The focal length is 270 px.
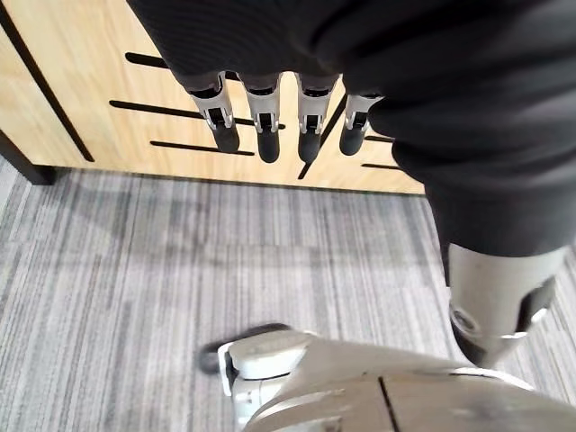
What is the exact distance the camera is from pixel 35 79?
340 millimetres

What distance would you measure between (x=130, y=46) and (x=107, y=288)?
42.8cm

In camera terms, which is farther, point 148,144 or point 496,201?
point 148,144

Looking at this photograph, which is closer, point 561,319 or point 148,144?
point 148,144

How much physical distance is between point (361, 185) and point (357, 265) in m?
0.202

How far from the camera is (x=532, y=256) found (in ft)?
0.221

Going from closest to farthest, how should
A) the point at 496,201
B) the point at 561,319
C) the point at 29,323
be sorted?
the point at 496,201 → the point at 29,323 → the point at 561,319

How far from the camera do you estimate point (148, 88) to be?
368 millimetres

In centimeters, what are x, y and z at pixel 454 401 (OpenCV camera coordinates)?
(7.4, 8.4, 12.9)

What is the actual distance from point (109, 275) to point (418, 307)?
70.8cm

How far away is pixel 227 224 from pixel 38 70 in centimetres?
39.8

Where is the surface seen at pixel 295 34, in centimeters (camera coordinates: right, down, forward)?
(0.0, -4.3, 6.2)

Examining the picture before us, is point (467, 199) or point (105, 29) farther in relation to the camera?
point (105, 29)

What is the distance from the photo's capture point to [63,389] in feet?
1.487

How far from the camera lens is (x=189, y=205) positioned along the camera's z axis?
25.04 inches

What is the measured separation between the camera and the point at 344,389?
0.538 ft

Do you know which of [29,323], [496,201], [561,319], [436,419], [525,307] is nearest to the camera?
[496,201]

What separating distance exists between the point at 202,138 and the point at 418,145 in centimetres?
47.2

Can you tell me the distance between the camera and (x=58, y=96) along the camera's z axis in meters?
0.367

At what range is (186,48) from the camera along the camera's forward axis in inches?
2.91

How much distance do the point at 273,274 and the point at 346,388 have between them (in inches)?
18.59

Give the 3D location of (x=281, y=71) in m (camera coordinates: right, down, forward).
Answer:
(-0.004, -0.045, 0.081)

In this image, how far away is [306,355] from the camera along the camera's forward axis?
9.47 inches
